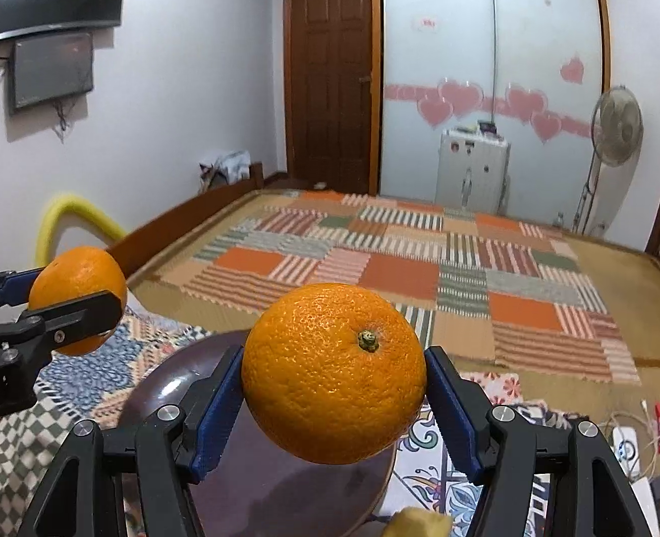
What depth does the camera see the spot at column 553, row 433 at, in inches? 2.3
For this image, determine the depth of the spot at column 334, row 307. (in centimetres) 9.8
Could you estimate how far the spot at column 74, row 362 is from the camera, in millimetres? 242
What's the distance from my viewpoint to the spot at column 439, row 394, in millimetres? 87
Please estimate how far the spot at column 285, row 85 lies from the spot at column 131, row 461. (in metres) 2.896
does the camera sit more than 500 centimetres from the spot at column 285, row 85 no
